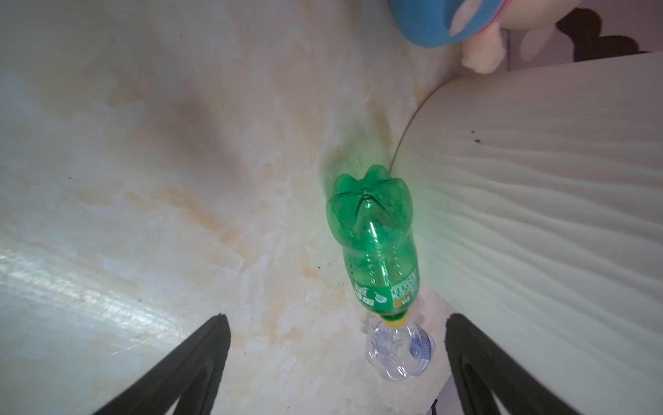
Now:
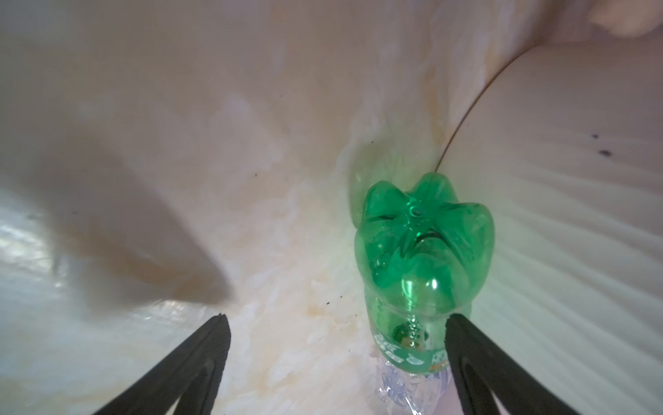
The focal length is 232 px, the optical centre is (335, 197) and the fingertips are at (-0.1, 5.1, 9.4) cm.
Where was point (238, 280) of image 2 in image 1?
[256, 236]
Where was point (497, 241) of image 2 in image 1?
[417, 200]
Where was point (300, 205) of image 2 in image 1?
[294, 186]
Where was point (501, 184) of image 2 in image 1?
[428, 169]
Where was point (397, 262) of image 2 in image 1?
[352, 220]
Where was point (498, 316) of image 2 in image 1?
[440, 263]
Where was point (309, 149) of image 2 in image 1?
[297, 150]
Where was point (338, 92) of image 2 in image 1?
[312, 116]
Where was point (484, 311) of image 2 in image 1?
[431, 261]
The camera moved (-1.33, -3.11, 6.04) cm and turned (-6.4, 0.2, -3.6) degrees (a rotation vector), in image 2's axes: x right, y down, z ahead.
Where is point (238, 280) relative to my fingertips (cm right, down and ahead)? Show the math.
Same point in image 1: (256, 236)
Lens distortion: small
With the camera's turn undone = (256, 236) rotated by (6.4, -0.2, 3.6) degrees = (255, 205)
Parallax in y = 205 - 280 = -75 px
Pixels from centre = 205 - 197 = 8 px
Depth = (focal length · move down - pixels from centre · move ahead) / parallax = (232 · (-3.11) - 8 · 6.04) / (-75) = (-721.52 - 48.32) / (-75) = -769.84 / (-75) = 10.3 cm
Right of the camera ≈ -4.3 cm
Down from the camera ≈ 3.4 cm
From the fingertips = (right, down, depth) - fingertips = (-4.3, 3.4, 10.3) - (-0.1, 5.1, 9.4) = (-4.2, -1.7, 0.9) cm
Between the fingers? no
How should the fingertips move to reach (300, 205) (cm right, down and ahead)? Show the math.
Same point in image 1: (294, 186)
Lens distortion: small
With the camera's turn undone = (294, 186) rotated by (6.4, -0.2, 3.6) degrees = (294, 157)
Parallax in y = 157 - 205 = -48 px
Pixels from centre = 157 - 197 = -40 px
Depth = (focal length · move down - pixels from centre · move ahead) / parallax = (232 · (-3.11) - (-40) · 6.04) / (-48) = (-721.52 - (-241.6)) / (-48) = -479.92 / (-48) = 10.0 cm
Right of the camera = (x - centre x) · depth / focal length = (300 - 335) · 10.0 / 232 = -1.5 cm
Down from the camera = (y - centre y) · depth / focal length = (205 - 197) · 10.0 / 232 = 0.3 cm
From the fingertips = (right, down, depth) - fingertips = (-1.5, 0.3, 10.0) - (-0.1, 5.1, 9.4) = (-1.4, -4.8, 0.6) cm
Between the fingers? no
